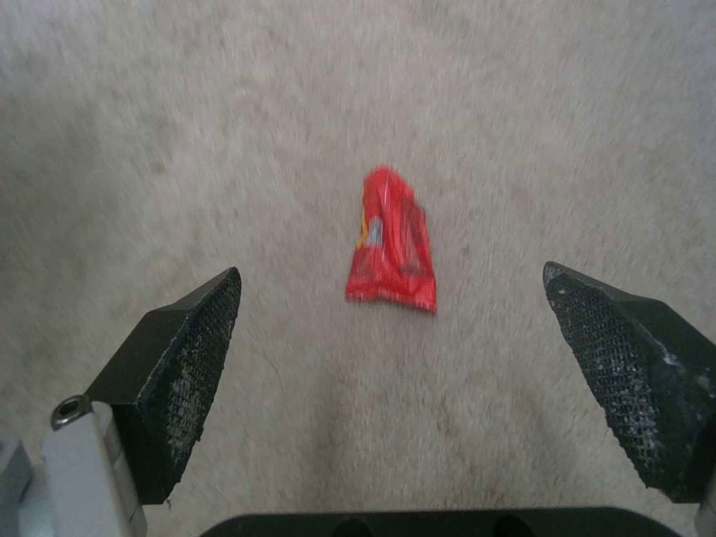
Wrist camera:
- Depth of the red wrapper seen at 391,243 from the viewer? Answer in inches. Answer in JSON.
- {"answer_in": 8.7}
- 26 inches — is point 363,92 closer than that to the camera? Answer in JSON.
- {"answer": true}
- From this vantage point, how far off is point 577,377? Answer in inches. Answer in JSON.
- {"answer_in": 8.2}
